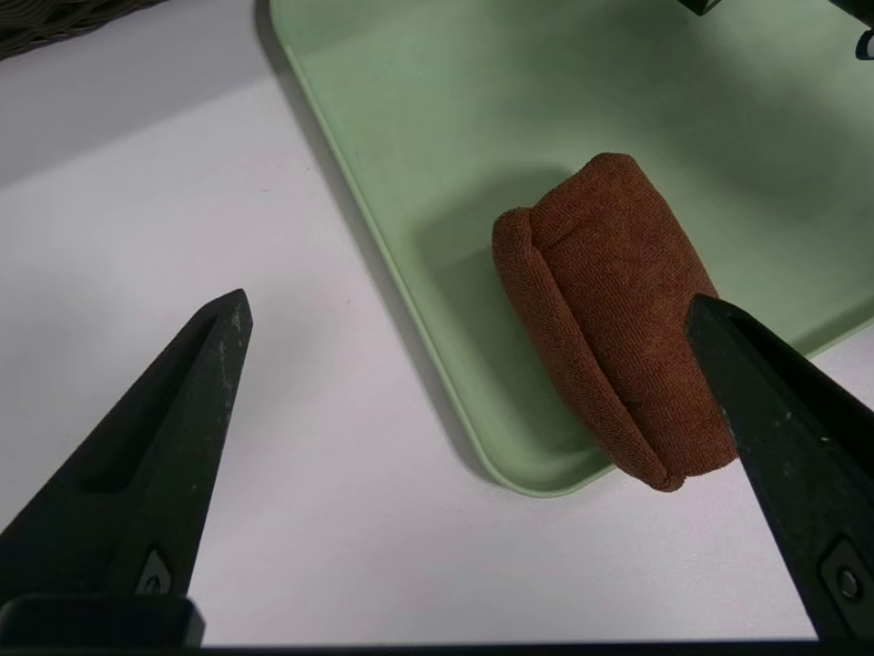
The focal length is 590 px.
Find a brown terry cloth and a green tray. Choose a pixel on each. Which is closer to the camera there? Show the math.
Brown terry cloth: pixel (600, 267), depth ~ 21.4 cm
Green tray: pixel (822, 158), depth ~ 30.1 cm
Comparison: 21.4 < 30.1
Answer: brown terry cloth
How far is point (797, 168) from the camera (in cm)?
29.9
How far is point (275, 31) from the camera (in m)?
0.261
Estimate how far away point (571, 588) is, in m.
0.269
